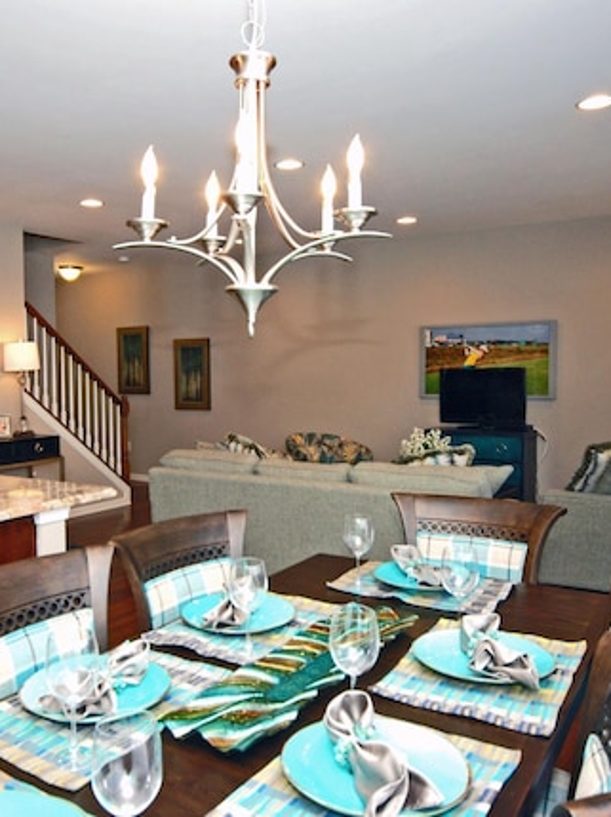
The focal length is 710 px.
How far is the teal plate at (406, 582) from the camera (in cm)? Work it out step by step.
Endpoints: (384, 561), (443, 592)
Physical size ~ 18.5 cm
Size in the image = sqrt((443 - 384)**2 + (592 - 561)**2) = 67 px
Distance = focal length * physical size / size in the image = 710 * 18.5 / 67 = 196.0 cm
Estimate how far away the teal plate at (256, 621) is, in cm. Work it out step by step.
Endpoints: (180, 614), (296, 613)
Physical size ~ 27.1 cm
Size in the image = sqrt((296 - 180)**2 + (614 - 613)**2) = 116 px
Distance = focal length * physical size / size in the image = 710 * 27.1 / 116 = 165.9 cm
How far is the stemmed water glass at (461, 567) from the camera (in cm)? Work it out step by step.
Endpoints: (466, 543), (463, 597)
Physical size ~ 13.7 cm
Size in the image = sqrt((466 - 463)**2 + (597 - 543)**2) = 54 px
Distance = focal length * physical size / size in the image = 710 * 13.7 / 54 = 180.1 cm
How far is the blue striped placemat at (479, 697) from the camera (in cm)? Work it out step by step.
Endpoints: (374, 683), (555, 728)
Physical size ~ 33.6 cm
Size in the image = sqrt((555 - 374)**2 + (728 - 683)**2) = 187 px
Distance = focal length * physical size / size in the image = 710 * 33.6 / 187 = 127.6 cm
